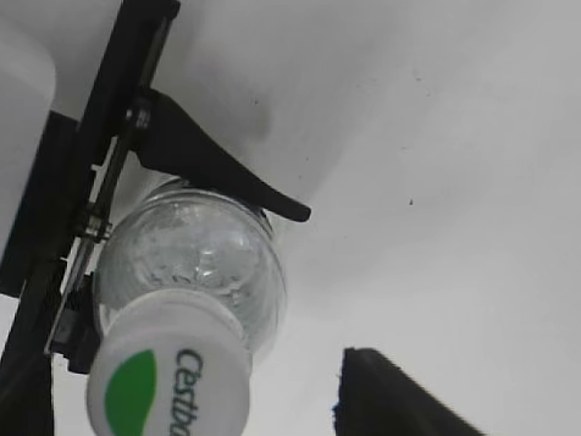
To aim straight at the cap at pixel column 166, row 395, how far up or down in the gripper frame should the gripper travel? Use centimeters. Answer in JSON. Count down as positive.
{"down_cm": -0.6}

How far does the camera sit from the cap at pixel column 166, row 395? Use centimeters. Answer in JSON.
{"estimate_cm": 11.1}

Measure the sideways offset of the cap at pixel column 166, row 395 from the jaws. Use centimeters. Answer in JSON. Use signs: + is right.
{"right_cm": -0.6}

